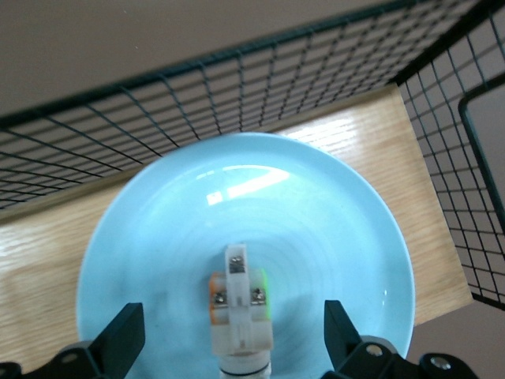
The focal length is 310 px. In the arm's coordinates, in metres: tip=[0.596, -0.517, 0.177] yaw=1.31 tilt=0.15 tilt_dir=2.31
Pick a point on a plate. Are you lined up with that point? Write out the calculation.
Plate: at (314, 225)
Where the gripper would land: (235, 308)
Error right in the image ≈ 0.049 m
Error up in the image ≈ 0.042 m
Image right, in the arm's axes = (cos(yaw), sin(yaw)) = (cos(1.31), sin(1.31)) = (0.258, 0.966)
Image up, in the arm's axes = (-sin(yaw), cos(yaw)) = (-0.966, 0.258)
Move = error right × image right + error up × image up = 0.049 × (0.258, 0.966) + 0.042 × (-0.966, 0.258) = (-0.028, 0.058) m
Goal = tip + move = (0.596, -0.517) + (-0.028, 0.058) = (0.568, -0.459) m
Length of the move = √((-0.028)² + 0.058²) = 0.064 m
Lined up (within 0.02 m)? 0.064 ≥ 0.02, so no
